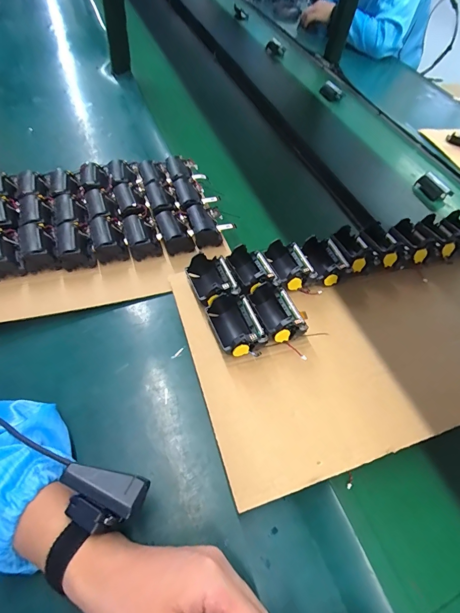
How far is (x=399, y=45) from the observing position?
1108mm

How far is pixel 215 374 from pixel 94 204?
13.83 inches

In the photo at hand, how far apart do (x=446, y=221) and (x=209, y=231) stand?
1.298 feet

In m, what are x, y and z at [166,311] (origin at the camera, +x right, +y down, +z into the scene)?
(-0.093, 0.007, 0.484)

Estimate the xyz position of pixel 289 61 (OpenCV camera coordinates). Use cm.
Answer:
(19.7, -81.2, 108.9)

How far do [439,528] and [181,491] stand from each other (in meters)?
0.291

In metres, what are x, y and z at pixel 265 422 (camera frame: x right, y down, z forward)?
(0.038, 0.126, 0.356)

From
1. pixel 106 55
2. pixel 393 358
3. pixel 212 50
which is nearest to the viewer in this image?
pixel 393 358

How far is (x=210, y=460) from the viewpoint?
37.4 cm

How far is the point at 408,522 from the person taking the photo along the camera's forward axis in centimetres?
36.9

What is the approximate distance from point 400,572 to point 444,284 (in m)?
0.377

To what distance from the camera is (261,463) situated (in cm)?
33.1

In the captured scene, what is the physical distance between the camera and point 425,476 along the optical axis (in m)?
0.396

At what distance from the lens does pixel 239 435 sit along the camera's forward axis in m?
0.342

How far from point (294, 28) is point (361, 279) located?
1.281 m

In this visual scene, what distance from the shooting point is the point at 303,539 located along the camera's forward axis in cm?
34.0

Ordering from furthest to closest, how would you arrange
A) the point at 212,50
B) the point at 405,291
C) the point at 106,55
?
the point at 212,50, the point at 106,55, the point at 405,291

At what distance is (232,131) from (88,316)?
0.554 metres

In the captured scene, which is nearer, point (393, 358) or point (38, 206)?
point (393, 358)

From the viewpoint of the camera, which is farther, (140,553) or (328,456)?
(328,456)

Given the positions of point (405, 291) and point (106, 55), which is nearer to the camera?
point (405, 291)

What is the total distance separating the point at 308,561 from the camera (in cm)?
33.0

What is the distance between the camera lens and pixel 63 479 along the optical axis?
0.273 meters
